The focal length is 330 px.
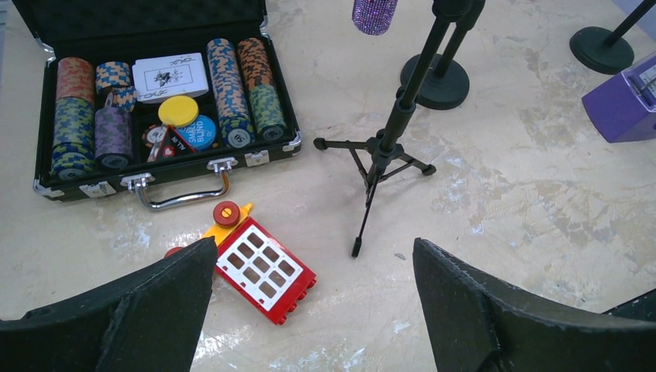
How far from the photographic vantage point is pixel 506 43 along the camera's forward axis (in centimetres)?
59.8

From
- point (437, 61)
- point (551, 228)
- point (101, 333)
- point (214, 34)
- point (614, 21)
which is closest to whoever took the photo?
point (101, 333)

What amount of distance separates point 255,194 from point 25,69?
38.6 centimetres

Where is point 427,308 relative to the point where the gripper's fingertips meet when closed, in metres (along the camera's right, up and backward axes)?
(0.044, -0.021, 0.021)

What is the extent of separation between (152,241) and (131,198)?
6.4cm

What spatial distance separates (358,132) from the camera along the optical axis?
47.7 cm

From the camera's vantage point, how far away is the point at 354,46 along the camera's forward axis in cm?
55.5

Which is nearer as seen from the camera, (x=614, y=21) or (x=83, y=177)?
(x=83, y=177)

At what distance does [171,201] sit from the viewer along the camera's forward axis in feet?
1.291

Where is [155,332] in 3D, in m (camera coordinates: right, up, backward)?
(-0.050, -0.040, -0.093)

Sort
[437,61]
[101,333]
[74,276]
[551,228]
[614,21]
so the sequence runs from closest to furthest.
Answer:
[101,333]
[74,276]
[551,228]
[437,61]
[614,21]

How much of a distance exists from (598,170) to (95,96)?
0.711 metres

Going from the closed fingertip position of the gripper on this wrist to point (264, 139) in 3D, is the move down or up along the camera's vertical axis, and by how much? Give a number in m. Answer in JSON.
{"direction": "up", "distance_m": 0.088}

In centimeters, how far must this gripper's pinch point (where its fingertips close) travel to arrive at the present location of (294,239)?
25.5

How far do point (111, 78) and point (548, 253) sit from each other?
60.3 cm

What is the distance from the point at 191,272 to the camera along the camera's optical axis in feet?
0.384

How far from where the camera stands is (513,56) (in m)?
0.585

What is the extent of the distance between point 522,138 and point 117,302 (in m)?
0.554

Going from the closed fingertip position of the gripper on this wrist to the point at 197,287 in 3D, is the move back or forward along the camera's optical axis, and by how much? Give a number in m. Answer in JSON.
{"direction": "back", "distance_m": 0.026}

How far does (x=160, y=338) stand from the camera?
9.5 centimetres

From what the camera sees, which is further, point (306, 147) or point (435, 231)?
point (306, 147)

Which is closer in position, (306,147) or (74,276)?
(74,276)

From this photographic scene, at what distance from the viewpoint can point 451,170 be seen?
1.520 feet

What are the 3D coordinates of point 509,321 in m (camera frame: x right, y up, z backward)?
(0.038, -0.028, -0.071)

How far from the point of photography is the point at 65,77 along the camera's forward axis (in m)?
0.410

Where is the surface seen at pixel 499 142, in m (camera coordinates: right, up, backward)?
(0.249, 0.070, -0.495)

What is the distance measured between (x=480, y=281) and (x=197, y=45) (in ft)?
1.687
